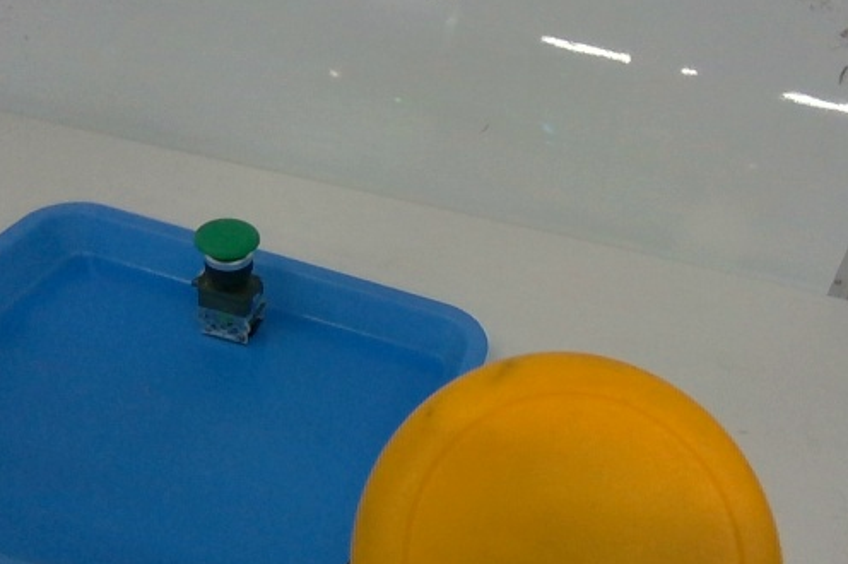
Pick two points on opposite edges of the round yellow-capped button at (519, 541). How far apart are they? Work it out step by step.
Real span ≈ 4.0 cm
Edge pixels: (353, 541), (778, 541)
Span in the image = 778 − 353 = 425 px
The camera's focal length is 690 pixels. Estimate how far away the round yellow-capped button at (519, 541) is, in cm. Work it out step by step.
Distance = focal length × real span ÷ span in the image = 690 × 4.0 ÷ 425 = 6.5 cm
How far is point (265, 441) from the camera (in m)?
0.387
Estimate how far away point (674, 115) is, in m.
0.585
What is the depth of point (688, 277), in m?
0.602
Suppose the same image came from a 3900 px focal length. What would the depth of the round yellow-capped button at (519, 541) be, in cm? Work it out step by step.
Distance = focal length × real span ÷ span in the image = 3900 × 4.0 ÷ 425 = 36.7 cm
